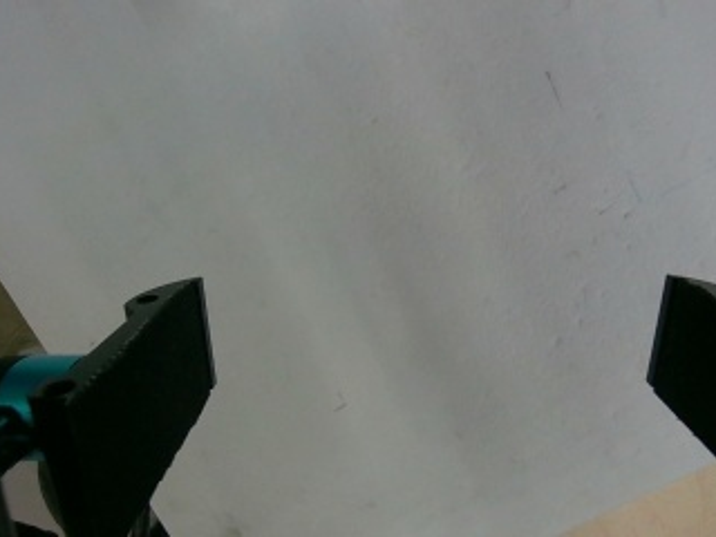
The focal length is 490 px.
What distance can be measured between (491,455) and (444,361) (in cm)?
4.9

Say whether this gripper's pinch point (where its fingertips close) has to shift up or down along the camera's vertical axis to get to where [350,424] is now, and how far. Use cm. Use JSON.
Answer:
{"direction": "down", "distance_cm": 6.1}

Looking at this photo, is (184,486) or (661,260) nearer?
(661,260)

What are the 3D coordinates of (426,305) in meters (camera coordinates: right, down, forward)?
(0.029, 0.015, 0.202)

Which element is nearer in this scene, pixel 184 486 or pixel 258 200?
pixel 258 200

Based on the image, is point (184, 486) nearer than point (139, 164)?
No

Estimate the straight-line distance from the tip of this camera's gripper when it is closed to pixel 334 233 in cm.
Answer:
9.2

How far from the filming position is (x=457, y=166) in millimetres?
193

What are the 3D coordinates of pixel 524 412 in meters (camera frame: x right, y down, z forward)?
(0.073, 0.063, 0.208)

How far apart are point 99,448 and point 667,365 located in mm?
100

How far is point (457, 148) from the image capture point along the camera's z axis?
0.192 metres

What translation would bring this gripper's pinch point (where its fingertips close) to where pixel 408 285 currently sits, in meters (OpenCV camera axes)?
(0.008, 0.001, 0.089)

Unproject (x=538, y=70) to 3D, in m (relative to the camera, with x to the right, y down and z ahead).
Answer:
(0.070, -0.077, 0.186)

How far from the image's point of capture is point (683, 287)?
0.290 ft

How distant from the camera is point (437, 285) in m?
0.200

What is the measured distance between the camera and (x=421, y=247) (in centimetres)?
19.8

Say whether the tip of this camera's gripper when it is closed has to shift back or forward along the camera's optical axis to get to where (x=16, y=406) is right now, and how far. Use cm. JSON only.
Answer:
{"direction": "back", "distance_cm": 4.3}

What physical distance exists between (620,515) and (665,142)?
0.178 metres

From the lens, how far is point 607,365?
0.667 feet

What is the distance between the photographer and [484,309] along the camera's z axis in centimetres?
20.1

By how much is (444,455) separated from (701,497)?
14.0 centimetres

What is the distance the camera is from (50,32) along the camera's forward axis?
0.627 feet

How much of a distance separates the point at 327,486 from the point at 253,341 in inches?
2.90

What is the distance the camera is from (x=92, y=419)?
6.5cm

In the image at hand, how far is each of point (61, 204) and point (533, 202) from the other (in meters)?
0.191
